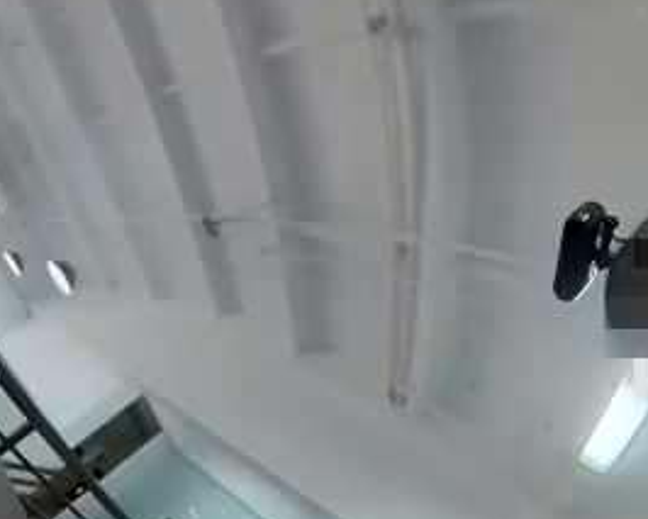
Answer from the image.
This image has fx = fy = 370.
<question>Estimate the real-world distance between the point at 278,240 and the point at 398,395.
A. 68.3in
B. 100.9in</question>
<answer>A</answer>
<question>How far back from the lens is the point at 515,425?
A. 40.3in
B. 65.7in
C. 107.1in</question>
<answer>C</answer>
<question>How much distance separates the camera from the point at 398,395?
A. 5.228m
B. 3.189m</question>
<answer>B</answer>
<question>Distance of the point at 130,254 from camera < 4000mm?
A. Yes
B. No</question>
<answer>B</answer>
